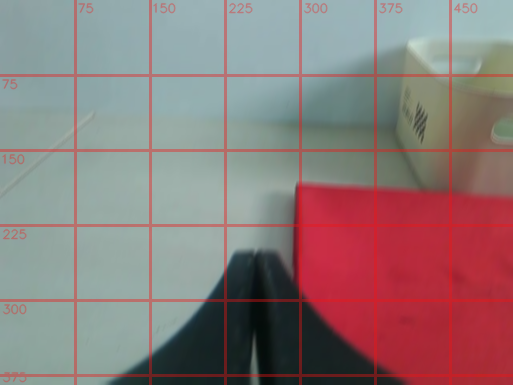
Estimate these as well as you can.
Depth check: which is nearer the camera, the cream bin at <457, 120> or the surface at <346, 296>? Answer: The surface at <346, 296>.
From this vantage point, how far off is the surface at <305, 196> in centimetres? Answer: About 43cm.
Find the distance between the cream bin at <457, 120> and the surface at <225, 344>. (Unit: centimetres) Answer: About 43cm.
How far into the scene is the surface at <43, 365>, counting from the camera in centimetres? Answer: About 29cm.
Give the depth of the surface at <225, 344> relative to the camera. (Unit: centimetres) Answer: About 7cm.
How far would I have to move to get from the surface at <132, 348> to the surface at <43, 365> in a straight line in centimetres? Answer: About 6cm.
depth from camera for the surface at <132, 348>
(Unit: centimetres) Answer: About 31cm.
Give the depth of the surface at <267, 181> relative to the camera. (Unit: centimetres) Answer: About 51cm.
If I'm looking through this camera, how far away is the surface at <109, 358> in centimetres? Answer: About 30cm.
